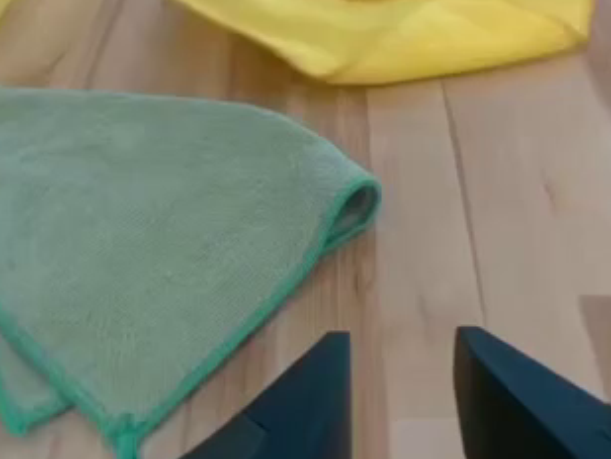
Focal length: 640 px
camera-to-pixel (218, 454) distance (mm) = 64
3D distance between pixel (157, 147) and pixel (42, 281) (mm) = 87
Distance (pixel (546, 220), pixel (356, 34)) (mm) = 157
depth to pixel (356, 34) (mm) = 376
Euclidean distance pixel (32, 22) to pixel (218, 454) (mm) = 416
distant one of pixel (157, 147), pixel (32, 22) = pixel (32, 22)
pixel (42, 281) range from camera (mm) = 271
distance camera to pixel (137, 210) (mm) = 297
